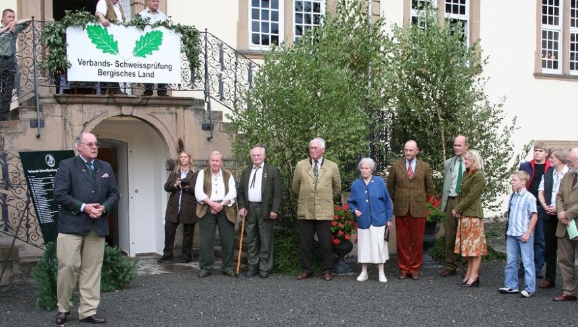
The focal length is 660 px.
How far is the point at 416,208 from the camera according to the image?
8.99 meters

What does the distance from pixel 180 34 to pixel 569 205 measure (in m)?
6.23

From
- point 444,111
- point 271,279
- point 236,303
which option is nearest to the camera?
point 236,303

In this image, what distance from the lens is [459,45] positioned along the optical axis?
10.7m

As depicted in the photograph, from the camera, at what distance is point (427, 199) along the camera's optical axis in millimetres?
9875

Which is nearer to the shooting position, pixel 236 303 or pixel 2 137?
pixel 236 303

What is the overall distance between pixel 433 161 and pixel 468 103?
1064mm

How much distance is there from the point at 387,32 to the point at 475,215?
22.4 ft

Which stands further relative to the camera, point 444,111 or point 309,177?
point 444,111

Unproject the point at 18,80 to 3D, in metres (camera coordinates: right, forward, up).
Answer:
(-3.92, 9.60, 1.20)

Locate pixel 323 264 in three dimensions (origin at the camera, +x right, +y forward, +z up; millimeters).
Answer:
(475, 9141, -1389)

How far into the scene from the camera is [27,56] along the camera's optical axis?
34.5 feet

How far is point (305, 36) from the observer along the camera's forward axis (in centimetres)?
1008

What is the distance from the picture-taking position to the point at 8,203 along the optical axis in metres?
9.20

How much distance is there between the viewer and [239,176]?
34.7 ft

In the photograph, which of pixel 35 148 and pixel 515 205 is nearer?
pixel 515 205

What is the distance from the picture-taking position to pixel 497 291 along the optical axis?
8.16m

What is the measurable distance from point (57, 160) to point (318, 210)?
3353 millimetres

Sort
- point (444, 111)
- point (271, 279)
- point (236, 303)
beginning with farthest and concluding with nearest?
point (444, 111)
point (271, 279)
point (236, 303)

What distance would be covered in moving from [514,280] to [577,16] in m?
11.6

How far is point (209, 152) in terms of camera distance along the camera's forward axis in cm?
1079

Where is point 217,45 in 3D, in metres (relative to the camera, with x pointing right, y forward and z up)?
(-1.23, 11.38, 2.02)

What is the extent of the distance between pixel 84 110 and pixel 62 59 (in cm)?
82
